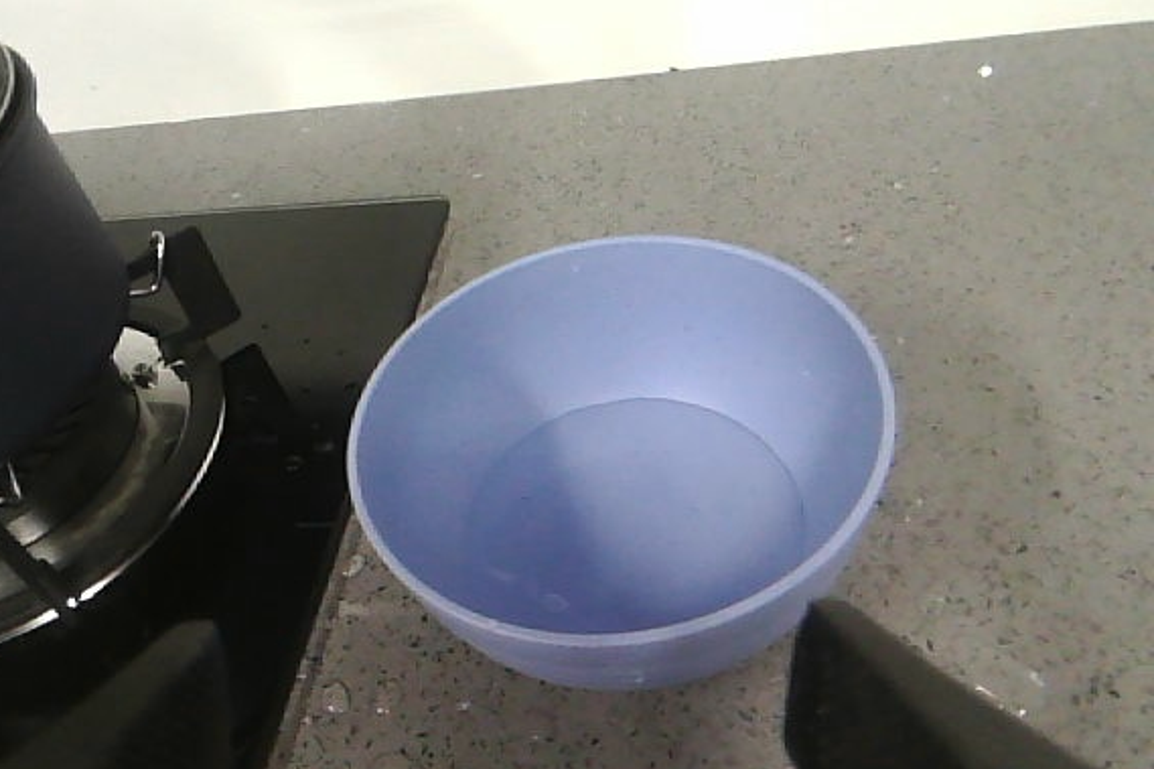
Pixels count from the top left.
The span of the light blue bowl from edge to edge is 5.5 in.
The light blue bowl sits 13.1 in from the camera.
